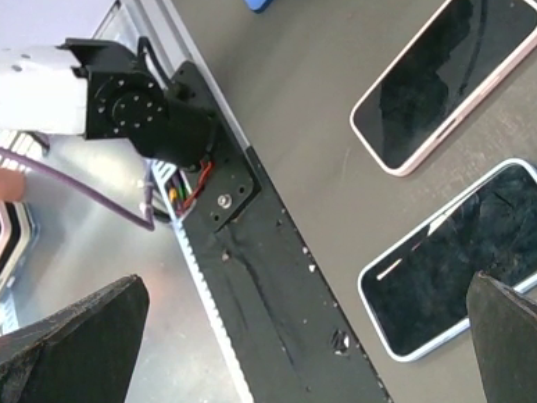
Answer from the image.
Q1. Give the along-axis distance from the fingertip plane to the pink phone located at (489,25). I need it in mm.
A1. ~261 mm

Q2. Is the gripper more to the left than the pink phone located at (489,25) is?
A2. yep

